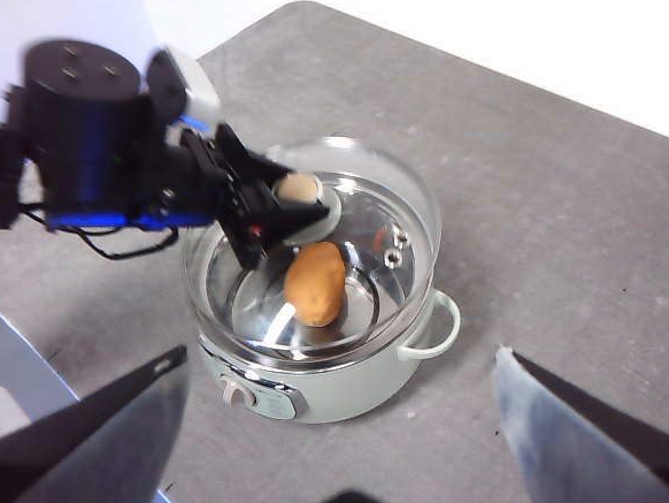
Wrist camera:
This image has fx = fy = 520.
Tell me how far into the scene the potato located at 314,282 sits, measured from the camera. Roughly 51.7 centimeters from the viewpoint.
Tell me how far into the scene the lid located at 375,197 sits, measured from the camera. Roughly 52.7 centimeters from the viewpoint.
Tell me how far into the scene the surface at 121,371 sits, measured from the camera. Roughly 59.0 centimeters from the viewpoint.
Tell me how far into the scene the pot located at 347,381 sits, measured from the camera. Roughly 44.9 centimeters from the viewpoint.
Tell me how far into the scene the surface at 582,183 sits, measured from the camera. Roughly 70.4 centimeters from the viewpoint.
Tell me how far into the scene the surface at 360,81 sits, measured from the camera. Roughly 88.9 centimeters from the viewpoint.
